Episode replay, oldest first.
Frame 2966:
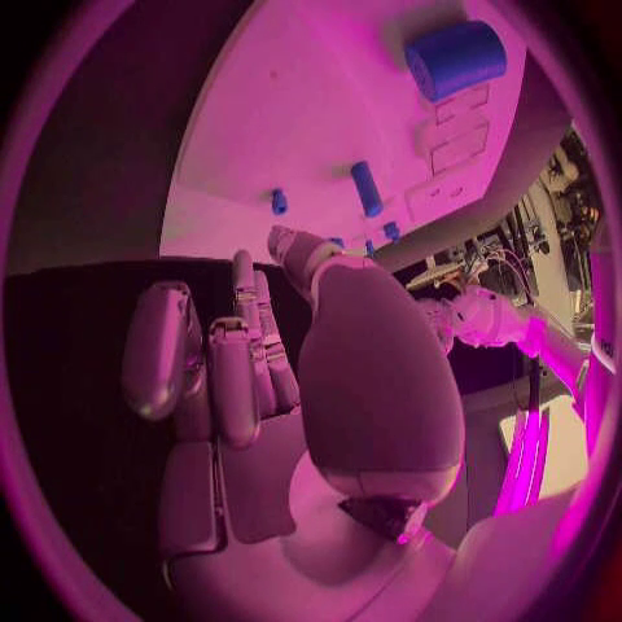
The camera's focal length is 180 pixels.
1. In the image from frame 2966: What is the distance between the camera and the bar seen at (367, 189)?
12.0 cm
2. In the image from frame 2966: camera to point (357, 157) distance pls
12.9 cm
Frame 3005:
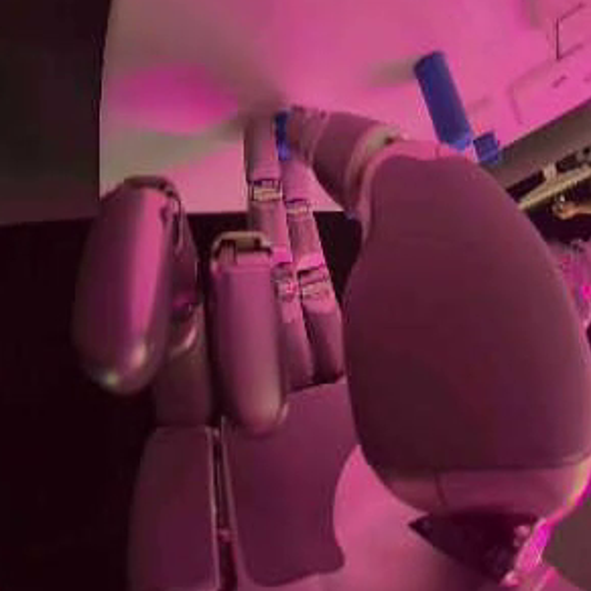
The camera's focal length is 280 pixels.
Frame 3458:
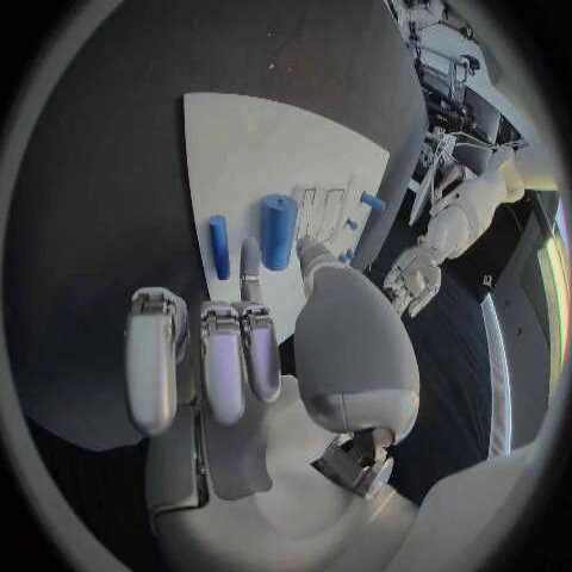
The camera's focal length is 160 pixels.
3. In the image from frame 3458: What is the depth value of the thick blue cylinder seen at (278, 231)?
14.1 cm
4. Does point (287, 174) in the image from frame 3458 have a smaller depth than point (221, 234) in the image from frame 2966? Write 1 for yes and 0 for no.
1
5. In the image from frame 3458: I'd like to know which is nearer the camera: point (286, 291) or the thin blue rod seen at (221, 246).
the thin blue rod seen at (221, 246)
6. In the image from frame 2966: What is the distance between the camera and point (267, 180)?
13.1 cm
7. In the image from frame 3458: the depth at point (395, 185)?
38.2 cm
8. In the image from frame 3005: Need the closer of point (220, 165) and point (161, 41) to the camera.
point (161, 41)
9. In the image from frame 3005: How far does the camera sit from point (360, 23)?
8.4 cm
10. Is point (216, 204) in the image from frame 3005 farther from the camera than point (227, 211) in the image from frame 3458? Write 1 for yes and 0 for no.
1
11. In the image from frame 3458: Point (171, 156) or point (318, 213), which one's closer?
point (171, 156)
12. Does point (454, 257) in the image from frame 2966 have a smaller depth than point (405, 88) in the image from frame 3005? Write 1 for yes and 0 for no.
0
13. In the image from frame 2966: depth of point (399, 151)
12.5 cm
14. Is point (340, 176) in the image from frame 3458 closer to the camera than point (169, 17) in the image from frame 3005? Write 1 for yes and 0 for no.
0
